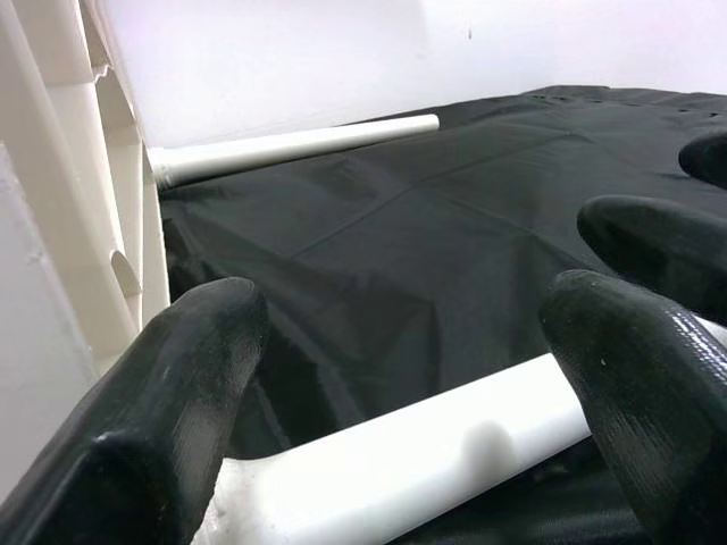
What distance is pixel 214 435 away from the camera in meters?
0.07

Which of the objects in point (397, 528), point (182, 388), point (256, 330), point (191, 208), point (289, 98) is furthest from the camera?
point (289, 98)

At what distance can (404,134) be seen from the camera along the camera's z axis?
0.61 m

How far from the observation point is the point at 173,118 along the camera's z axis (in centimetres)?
55.7

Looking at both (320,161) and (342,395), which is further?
(320,161)

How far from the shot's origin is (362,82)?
0.67 m

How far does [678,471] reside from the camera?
0.06 meters

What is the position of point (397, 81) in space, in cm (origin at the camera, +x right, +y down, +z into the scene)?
(4.3, -28.7, 69.3)

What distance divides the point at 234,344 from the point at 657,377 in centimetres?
6.5

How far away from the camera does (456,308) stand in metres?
0.23

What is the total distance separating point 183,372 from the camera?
63 mm

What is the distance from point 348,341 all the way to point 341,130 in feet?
1.35

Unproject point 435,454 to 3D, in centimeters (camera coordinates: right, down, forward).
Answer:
(2.1, 5.6, 14.1)

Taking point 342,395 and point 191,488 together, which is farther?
point 342,395

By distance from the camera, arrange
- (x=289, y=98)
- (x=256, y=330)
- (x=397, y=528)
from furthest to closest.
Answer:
(x=289, y=98)
(x=397, y=528)
(x=256, y=330)

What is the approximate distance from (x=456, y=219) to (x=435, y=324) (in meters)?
0.13

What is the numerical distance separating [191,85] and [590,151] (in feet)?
1.51

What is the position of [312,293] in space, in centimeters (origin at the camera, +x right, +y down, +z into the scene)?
(-3.1, 1.2, 25.7)

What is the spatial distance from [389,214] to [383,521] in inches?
9.92

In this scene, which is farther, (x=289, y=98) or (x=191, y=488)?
(x=289, y=98)

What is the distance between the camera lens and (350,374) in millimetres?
196

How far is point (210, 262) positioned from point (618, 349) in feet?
0.89

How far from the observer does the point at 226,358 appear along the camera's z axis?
7.5cm
